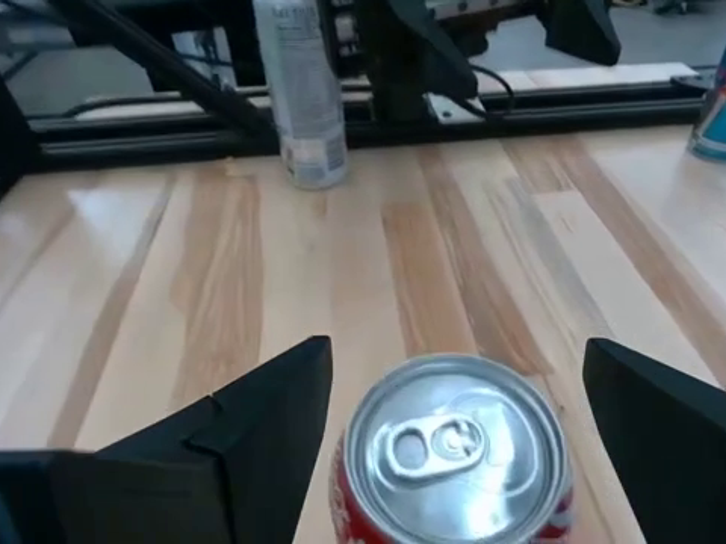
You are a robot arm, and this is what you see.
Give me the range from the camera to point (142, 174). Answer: Roughly 48.5 cm
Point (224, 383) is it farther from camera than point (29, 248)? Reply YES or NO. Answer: NO
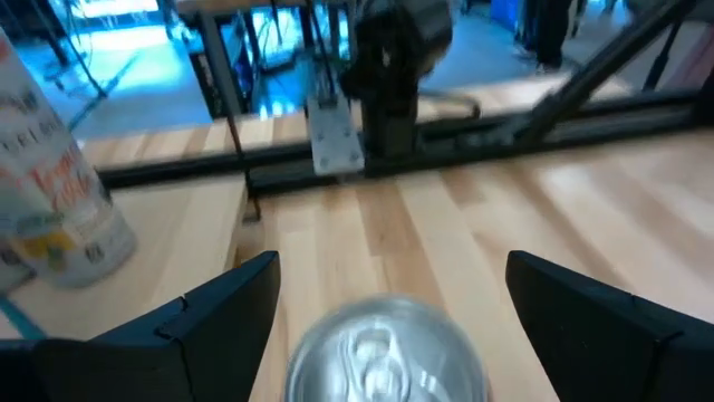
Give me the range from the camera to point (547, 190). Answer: Roughly 38.5 cm
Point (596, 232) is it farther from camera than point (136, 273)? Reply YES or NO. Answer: YES
